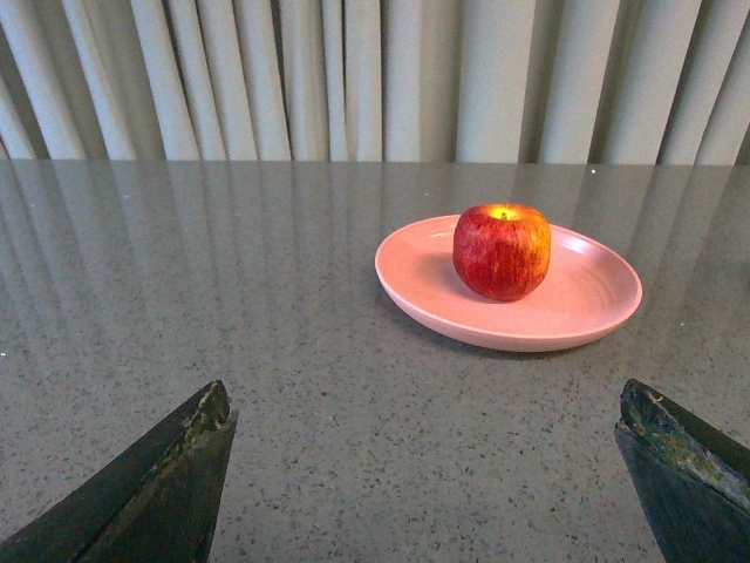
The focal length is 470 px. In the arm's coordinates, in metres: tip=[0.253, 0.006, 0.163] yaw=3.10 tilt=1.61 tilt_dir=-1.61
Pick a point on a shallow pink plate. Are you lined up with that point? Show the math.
Shallow pink plate: at (590, 292)
Where the gripper would land if it went straight down: below the image
Offset right in the image ≈ 0.157 m
Offset up in the image ≈ 0.232 m
Image right, in the arm's axes = (cos(yaw), sin(yaw)) = (cos(3.10), sin(3.10)) = (-0.999, 0.042)
Image up, in the arm's axes = (-sin(yaw), cos(yaw)) = (-0.042, -0.999)
Move = offset right · image right + offset up · image up = 0.157 · (-0.999, 0.042) + 0.232 · (-0.042, -0.999) = (-0.167, -0.225) m
New position = tip + move = (0.253, 0.006) + (-0.167, -0.225) = (0.086, -0.219) m
Distance to move = √((-0.167)² + (-0.225)²) = 0.280 m
Lined up (within 0.02 m)? 0.280 ≥ 0.02, so no
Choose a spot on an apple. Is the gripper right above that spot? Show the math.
Apple: at (500, 239)
Where the gripper would land if it went straight down: below the image
Offset right in the image ≈ 0.077 m
Offset up in the image ≈ 0.214 m
Image right, in the arm's axes = (cos(yaw), sin(yaw)) = (cos(3.10), sin(3.10)) = (-0.999, 0.042)
Image up, in the arm's axes = (-sin(yaw), cos(yaw)) = (-0.042, -0.999)
Move = offset right · image right + offset up · image up = 0.077 · (-0.999, 0.042) + 0.214 · (-0.042, -0.999) = (-0.086, -0.211) m
New position = tip + move = (0.253, 0.006) + (-0.086, -0.211) = (0.167, -0.205) m
Distance to move = √((-0.086)² + (-0.211)²) = 0.228 m
Lined up (within 0.02 m)? 0.228 ≥ 0.02, so no
